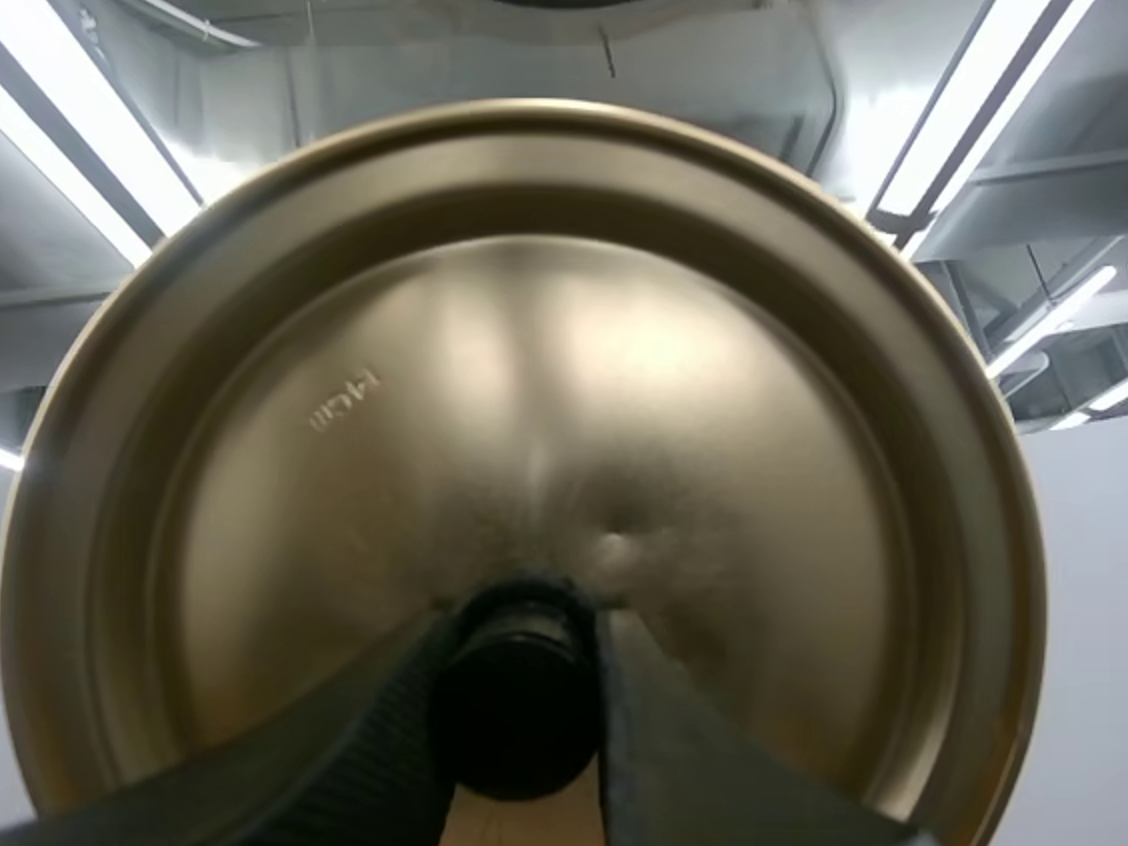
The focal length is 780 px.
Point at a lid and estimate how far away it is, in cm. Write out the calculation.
Location: (485, 345)
Opposite edges: (32, 439), (1030, 501)
Span in pixels = √((1030 - 32)² + (501 - 439)²) = 1000 px
Actual span ≈ 18.6 cm
Distance from the camera = focal length · actual span / span in pixels = 780 · 18.6 / 1000 = 14.5 cm
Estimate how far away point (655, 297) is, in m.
0.158
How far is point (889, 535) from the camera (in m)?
0.159
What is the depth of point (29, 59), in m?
1.319
